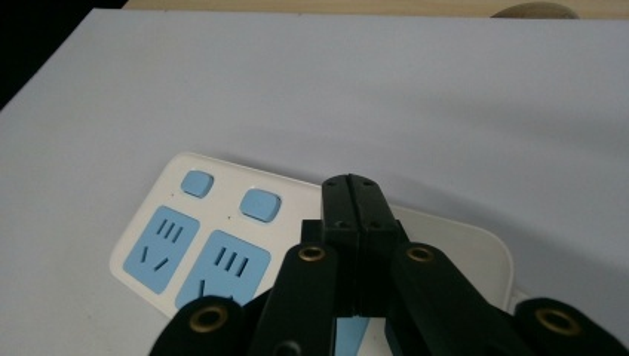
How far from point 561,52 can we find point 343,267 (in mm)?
145

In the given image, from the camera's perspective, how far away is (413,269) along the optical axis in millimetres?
65

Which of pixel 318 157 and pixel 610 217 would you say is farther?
pixel 318 157

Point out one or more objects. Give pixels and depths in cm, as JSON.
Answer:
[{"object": "strip", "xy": [184, 245], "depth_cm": 14.0}]

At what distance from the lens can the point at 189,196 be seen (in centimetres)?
15.4

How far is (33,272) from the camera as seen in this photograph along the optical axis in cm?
23.0

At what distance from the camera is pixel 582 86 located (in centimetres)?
13.2

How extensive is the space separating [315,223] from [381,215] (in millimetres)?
20

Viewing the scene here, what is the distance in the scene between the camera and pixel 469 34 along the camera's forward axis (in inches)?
6.62

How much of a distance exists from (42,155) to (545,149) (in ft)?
1.33

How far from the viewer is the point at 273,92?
0.21 meters

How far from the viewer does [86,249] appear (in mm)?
215

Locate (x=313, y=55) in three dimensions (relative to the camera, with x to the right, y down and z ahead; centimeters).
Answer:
(0.0, -8.0, 21.2)

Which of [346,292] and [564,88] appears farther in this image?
[564,88]

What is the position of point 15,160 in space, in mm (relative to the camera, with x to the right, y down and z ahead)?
(-312, -18, 335)

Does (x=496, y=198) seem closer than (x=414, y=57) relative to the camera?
Yes

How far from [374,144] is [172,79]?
20.2 centimetres

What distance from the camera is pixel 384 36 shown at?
19.3 centimetres
